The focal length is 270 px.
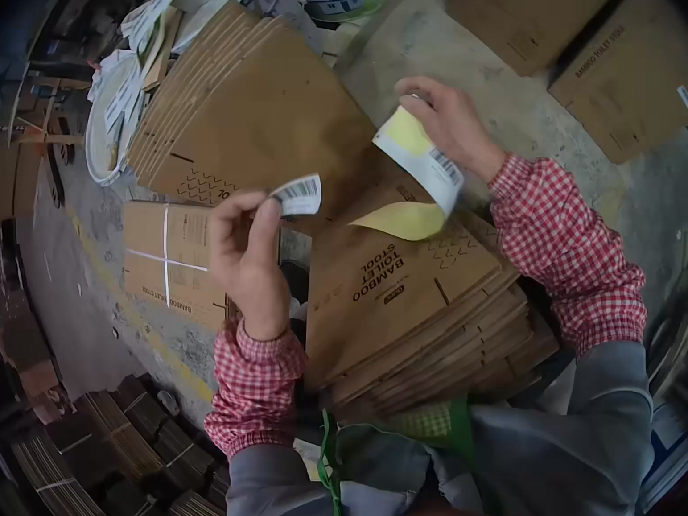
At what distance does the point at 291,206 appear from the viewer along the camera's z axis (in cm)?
22.8

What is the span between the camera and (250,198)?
206 millimetres

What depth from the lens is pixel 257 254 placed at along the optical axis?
214 mm

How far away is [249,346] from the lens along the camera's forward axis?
25.0 cm

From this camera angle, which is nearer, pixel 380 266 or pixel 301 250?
pixel 380 266

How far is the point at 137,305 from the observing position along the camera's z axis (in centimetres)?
110.9

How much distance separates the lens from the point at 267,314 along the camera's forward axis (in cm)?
23.4

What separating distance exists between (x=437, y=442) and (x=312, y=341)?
27.7cm

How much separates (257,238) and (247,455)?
245 millimetres

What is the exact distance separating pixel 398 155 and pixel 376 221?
7.02 inches

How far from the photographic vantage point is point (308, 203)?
21.7cm

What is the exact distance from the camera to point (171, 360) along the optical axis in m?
1.103

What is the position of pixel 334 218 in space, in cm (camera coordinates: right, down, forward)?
(-2.8, -11.3, 77.8)

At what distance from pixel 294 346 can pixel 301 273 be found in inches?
20.65

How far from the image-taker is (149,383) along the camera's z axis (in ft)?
3.775

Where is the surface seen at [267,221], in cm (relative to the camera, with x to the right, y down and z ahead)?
(-6.3, -3.0, 21.6)

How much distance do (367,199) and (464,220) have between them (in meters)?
0.411

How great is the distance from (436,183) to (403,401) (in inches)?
11.06

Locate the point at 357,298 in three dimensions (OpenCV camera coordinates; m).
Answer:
(0.021, 0.064, 0.432)
